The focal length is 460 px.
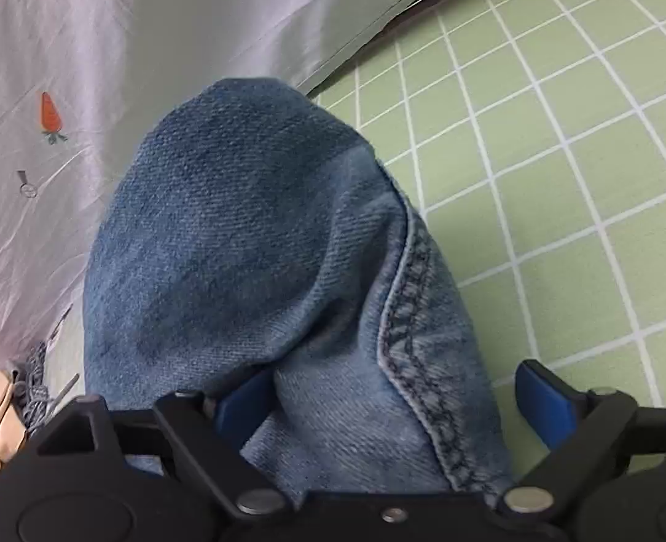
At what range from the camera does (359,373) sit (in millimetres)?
111

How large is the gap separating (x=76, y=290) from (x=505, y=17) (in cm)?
71.3

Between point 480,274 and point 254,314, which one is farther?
point 480,274

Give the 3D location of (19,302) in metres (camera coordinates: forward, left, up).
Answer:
(0.691, 0.576, -0.061)

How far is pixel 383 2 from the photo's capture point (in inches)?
11.07

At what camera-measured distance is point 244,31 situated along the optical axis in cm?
32.4

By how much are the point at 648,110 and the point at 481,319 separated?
0.119 meters

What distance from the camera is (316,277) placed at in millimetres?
122

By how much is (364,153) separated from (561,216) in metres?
0.095

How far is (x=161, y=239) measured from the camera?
0.397 ft

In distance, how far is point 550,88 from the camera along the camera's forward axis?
0.649 ft

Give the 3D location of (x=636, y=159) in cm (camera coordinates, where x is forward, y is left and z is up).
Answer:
(15.2, -12.2, 4.5)

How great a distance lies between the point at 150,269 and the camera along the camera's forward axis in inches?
4.81

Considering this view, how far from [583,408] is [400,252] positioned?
6.0cm

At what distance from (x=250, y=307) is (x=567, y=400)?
0.272ft

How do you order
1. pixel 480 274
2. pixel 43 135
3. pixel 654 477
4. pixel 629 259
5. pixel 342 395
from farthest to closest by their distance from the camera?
pixel 43 135 → pixel 480 274 → pixel 629 259 → pixel 342 395 → pixel 654 477

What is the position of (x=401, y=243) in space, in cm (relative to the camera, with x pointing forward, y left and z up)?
(11.9, -1.8, 0.7)

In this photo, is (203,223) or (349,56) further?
(349,56)

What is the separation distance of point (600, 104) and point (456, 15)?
6.08 inches

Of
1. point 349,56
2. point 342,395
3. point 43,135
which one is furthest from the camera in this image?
point 43,135

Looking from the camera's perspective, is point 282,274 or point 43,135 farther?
point 43,135

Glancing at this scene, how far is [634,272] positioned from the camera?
0.138m

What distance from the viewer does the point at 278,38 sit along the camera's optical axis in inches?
12.60
